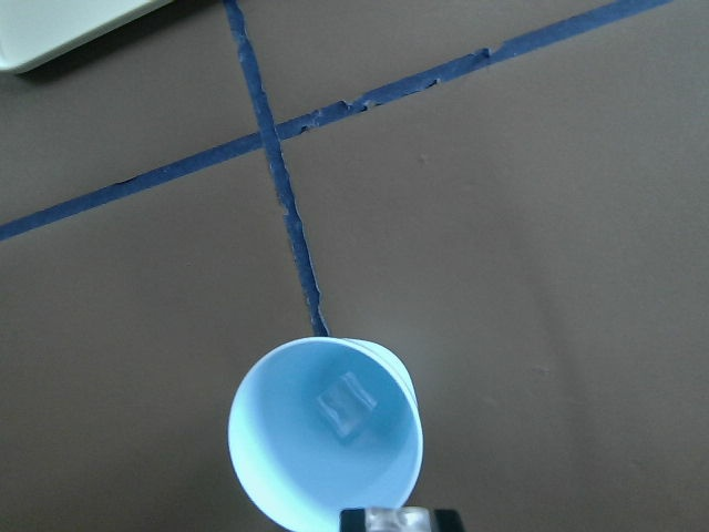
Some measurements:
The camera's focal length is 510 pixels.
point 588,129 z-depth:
10.2 inches
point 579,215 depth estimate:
10.2 inches
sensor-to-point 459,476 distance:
10.5 inches
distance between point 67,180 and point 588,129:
12.1 inches
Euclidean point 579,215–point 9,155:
13.8 inches
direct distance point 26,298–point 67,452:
4.0 inches
